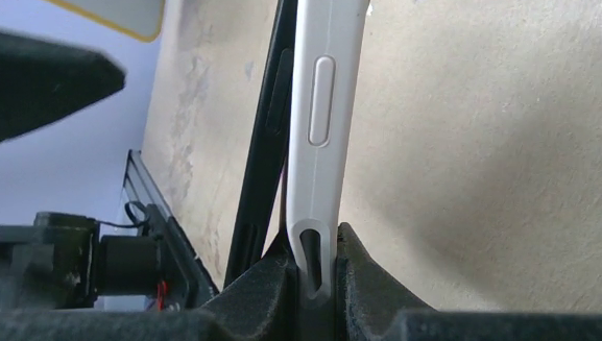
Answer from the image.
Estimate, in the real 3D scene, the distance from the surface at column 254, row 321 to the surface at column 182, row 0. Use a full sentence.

From the surface at column 254, row 321 to the surface at column 182, row 0 it is 0.570 m.

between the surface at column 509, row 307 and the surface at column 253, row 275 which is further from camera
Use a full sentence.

Of the surface at column 509, row 307 and the surface at column 253, row 275, the camera is farther from the surface at column 509, row 307.

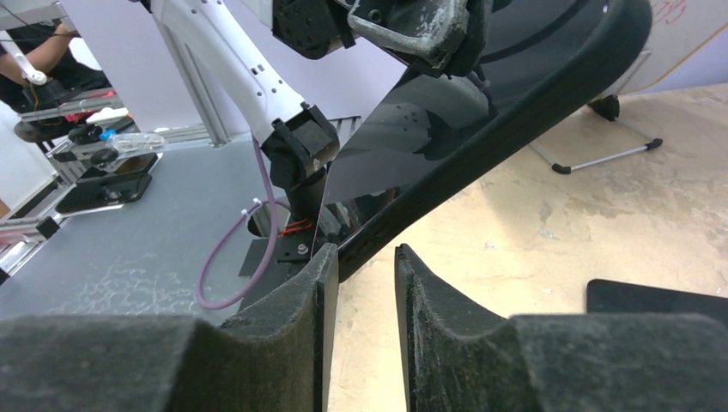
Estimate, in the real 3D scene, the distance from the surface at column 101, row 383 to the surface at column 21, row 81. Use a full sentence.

From the surface at column 101, row 383 to the surface at column 21, row 81 it is 1.680 m.

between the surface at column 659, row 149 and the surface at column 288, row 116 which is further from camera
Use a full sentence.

Of the surface at column 659, row 149 and the surface at column 288, row 116, the camera is farther from the surface at column 659, row 149.

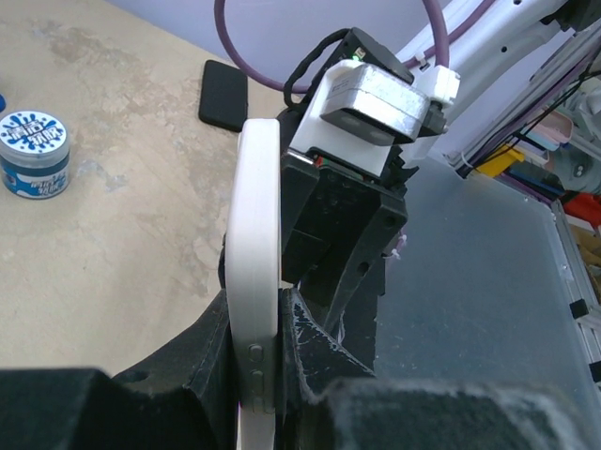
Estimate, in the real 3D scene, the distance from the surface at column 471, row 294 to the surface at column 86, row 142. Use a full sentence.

From the surface at column 471, row 294 to the surface at column 86, row 142 it is 0.591 m.

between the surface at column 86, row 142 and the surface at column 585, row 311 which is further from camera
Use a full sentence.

Of the surface at column 86, row 142 and the surface at column 585, row 311, the camera is farther from the surface at column 585, row 311.

